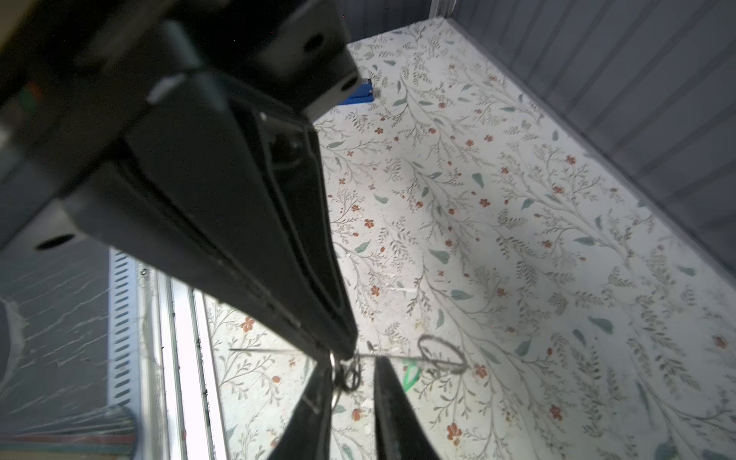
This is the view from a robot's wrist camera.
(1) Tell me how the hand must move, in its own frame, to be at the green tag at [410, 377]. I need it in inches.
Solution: right 2.9 inches / down 8.8 inches / forward 5.9 inches
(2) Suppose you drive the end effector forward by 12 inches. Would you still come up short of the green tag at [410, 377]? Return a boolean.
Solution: false
